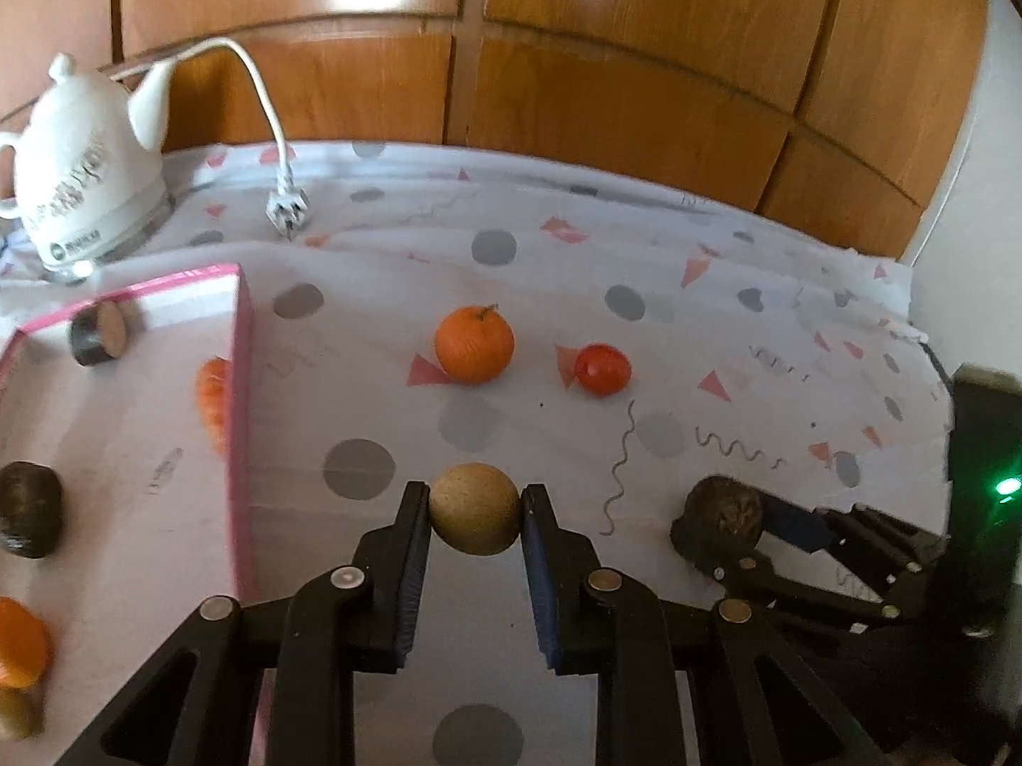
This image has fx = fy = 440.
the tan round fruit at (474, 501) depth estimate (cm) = 10.6
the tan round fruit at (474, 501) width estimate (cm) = 2.3
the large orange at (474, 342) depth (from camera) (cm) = 19.7
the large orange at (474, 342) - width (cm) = 3.7
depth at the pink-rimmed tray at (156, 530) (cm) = 13.5
